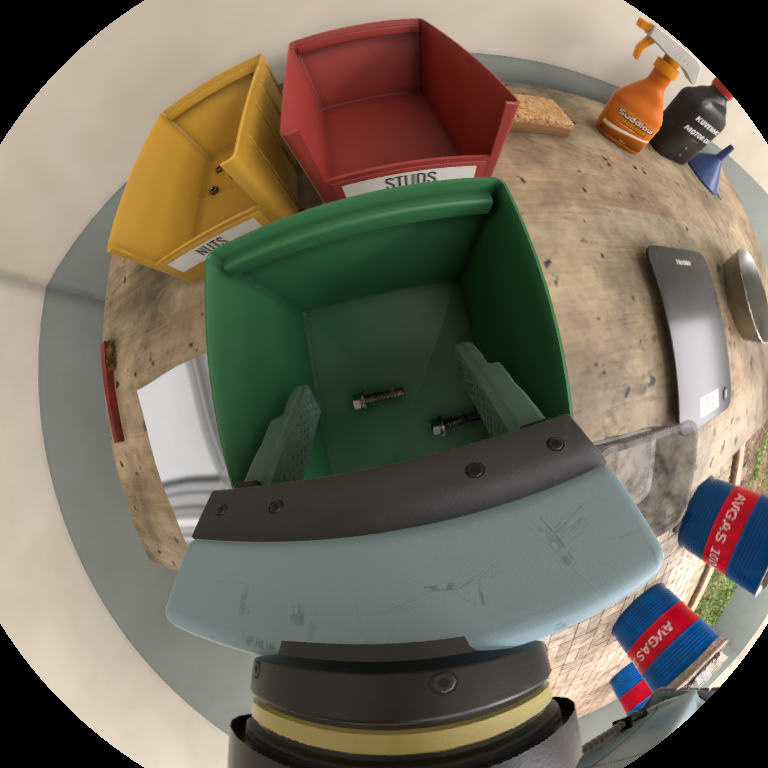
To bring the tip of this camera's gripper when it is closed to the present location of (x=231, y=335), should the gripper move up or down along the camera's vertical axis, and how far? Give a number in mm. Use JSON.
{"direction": "up", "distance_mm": 23}

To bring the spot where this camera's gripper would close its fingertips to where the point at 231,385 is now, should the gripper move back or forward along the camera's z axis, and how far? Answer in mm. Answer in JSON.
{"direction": "back", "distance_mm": 34}

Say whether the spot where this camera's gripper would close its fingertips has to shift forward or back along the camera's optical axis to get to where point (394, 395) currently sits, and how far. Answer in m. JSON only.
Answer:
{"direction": "forward", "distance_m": 0.057}

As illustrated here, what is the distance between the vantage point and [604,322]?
0.198 metres

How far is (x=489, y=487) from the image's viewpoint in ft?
0.169

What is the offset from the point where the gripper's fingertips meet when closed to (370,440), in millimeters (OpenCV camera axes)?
(-11, 49, 68)

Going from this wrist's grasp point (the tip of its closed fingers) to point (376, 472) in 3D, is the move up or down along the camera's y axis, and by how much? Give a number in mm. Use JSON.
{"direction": "down", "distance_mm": 24}

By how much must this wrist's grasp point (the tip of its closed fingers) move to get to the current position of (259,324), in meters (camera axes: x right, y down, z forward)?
(-0.076, -0.034, 0.001)

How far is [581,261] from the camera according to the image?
0.200 m

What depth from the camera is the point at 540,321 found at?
9.9cm

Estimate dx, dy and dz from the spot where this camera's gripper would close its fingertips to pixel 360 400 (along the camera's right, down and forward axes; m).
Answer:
(-0.018, 0.015, 0.054)

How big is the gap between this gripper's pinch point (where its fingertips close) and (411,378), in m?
0.067

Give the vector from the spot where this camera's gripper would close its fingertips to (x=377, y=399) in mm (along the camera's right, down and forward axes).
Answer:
(-5, 14, 57)

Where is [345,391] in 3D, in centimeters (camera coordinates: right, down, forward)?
(-3.2, 0.6, 22.3)

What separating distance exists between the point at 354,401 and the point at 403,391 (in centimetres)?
3.8

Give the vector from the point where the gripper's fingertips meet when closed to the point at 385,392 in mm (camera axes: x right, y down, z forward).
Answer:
(1, 9, 58)

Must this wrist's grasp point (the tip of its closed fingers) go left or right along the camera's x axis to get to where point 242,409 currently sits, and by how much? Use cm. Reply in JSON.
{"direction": "left", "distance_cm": 7.1}

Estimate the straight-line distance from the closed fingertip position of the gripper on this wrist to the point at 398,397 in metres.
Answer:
0.063
